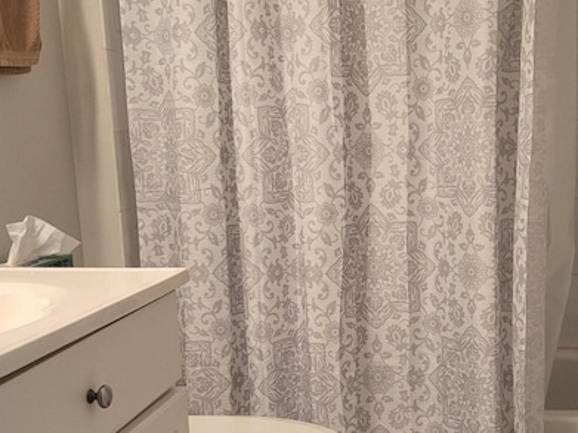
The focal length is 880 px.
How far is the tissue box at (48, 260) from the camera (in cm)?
182.3
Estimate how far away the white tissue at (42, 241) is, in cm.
181.6
